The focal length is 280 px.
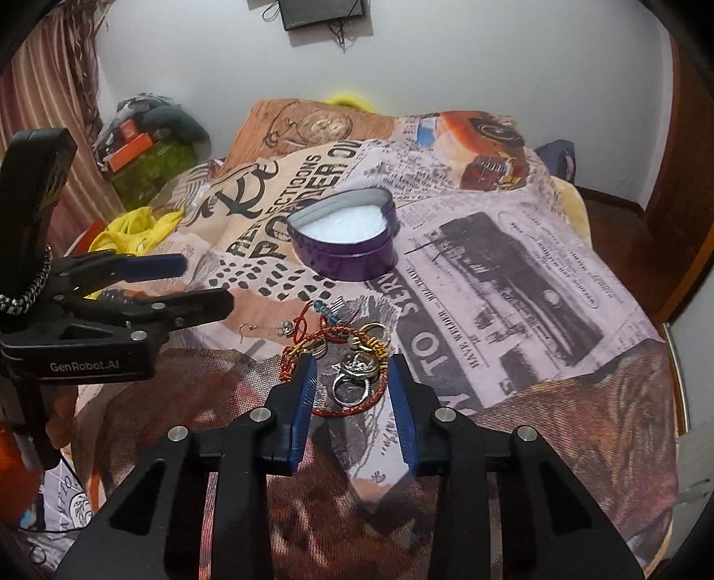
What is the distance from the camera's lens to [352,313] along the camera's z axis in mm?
188

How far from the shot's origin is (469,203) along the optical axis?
262mm

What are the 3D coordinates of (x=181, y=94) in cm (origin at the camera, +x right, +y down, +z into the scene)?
(-104.6, -126.3, 114.4)

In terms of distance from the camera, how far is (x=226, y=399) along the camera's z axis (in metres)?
0.149

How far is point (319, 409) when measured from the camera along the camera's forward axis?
0.465 ft

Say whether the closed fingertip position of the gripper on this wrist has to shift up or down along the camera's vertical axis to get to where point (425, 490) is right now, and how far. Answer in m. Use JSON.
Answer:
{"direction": "down", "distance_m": 0.052}

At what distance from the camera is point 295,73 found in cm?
106.9

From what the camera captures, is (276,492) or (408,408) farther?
(276,492)

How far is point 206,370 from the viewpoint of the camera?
0.538 ft

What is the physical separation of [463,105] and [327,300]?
4.633 ft

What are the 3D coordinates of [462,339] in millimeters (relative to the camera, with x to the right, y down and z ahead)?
(68, 26, 152)

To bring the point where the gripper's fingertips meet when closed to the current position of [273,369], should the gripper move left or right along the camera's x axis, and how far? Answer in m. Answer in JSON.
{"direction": "left", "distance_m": 0.048}

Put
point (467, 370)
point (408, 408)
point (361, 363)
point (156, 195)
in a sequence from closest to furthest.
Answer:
point (408, 408) < point (467, 370) < point (361, 363) < point (156, 195)

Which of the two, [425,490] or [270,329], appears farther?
[270,329]

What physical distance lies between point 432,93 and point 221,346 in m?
1.445

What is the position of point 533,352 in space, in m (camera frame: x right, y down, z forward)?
(0.109, 0.034, 0.132)

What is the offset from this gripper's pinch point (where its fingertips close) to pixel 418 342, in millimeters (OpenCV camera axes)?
(41, -8, 30)

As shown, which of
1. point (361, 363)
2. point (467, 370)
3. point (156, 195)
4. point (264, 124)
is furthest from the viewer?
point (156, 195)

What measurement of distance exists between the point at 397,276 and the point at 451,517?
0.176 m

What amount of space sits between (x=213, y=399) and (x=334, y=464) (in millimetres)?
86

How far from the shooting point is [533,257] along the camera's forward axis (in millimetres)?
191

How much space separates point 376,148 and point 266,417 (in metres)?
0.390

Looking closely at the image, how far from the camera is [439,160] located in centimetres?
36.3

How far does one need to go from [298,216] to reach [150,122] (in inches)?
63.14

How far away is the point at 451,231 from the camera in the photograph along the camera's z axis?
0.233 metres

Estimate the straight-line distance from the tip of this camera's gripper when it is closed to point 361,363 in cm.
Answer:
3.1

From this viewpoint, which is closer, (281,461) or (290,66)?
(281,461)
